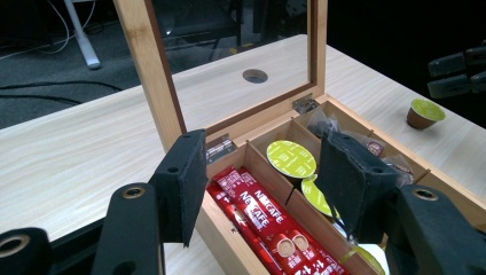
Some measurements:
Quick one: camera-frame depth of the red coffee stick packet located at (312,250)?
Along the camera's viewing axis, the red coffee stick packet located at (312,250) is 218 mm out.
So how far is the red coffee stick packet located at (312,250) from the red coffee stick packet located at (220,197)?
From the red coffee stick packet located at (312,250) to the red coffee stick packet located at (220,197) it is 98 mm.
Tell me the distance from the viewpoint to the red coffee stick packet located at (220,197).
The red coffee stick packet located at (220,197) appears at a camera distance of 250 mm.
